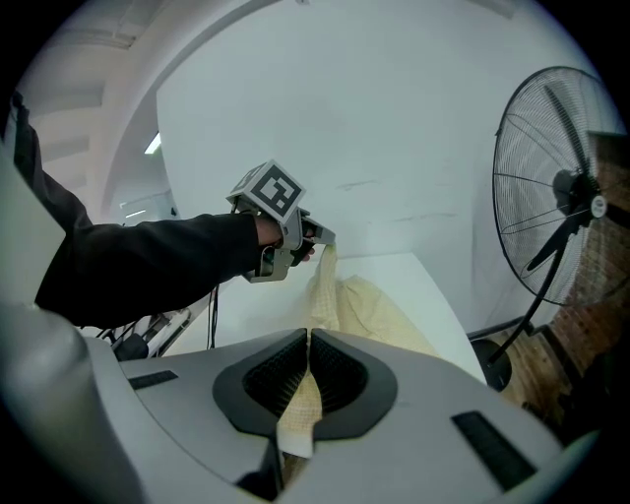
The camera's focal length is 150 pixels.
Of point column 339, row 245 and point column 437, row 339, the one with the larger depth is point column 339, row 245.
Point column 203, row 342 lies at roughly 0.351 metres from the camera.
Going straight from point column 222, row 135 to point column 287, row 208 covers 0.666 metres.
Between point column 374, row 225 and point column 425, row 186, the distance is 0.244 metres.
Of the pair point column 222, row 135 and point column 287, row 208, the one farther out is point column 222, row 135.
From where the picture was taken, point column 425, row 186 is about 0.436 metres away.
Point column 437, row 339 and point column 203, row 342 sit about 0.611 metres from each other.
